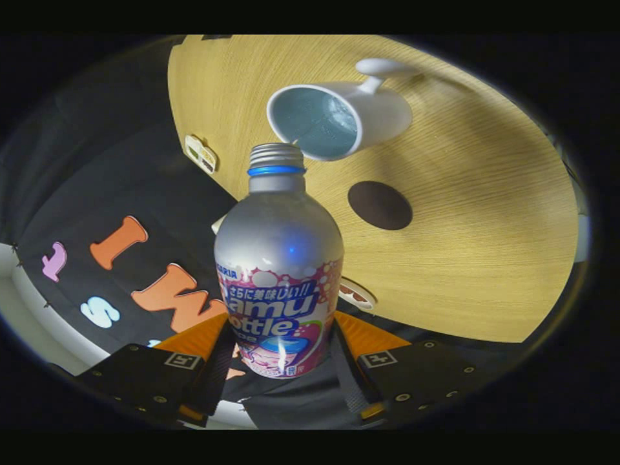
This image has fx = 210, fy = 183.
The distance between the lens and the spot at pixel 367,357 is 7.6 cm.
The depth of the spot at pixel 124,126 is 41.6 cm.
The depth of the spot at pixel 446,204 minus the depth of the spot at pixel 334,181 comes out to -8.6 cm.
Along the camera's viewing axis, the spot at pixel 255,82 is 19.9 cm out.
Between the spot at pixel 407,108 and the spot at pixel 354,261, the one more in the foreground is the spot at pixel 407,108.
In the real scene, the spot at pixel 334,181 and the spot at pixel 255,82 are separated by 18.5 cm, point to point.
